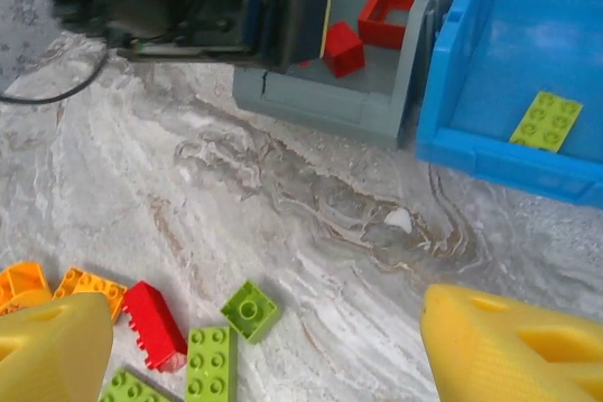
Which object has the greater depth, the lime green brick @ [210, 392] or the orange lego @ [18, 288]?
The orange lego.
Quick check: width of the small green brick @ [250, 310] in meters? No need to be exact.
0.03 m.
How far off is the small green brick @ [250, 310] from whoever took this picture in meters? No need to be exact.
0.32 m.
